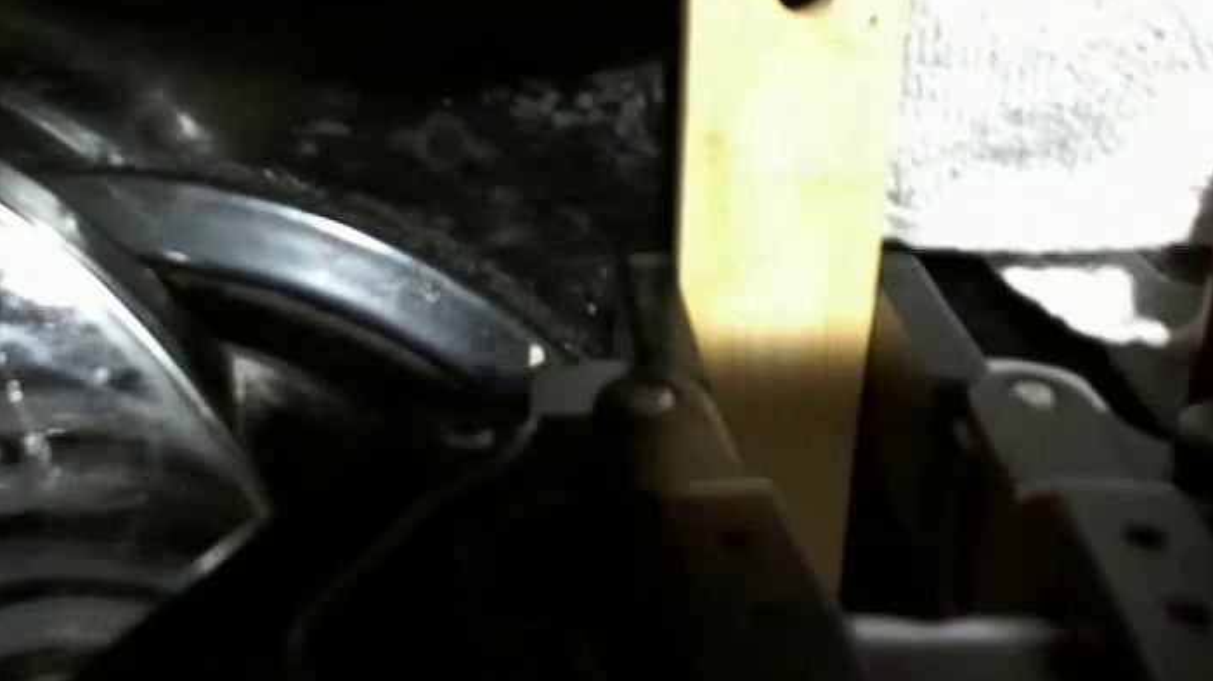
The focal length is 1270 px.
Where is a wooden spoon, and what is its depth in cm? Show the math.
Location: (796, 149)
Endpoints: (676, 180), (886, 205)
Span in pixels = sqrt((886 - 676)^2 + (205 - 180)^2) = 211 px
Physical span ≈ 2.5 cm
Depth = focal length * physical span / span in pixels = 1270 * 2.5 / 211 = 15.0 cm
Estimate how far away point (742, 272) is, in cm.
15.4
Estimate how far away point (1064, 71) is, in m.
0.160
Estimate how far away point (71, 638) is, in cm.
20.0
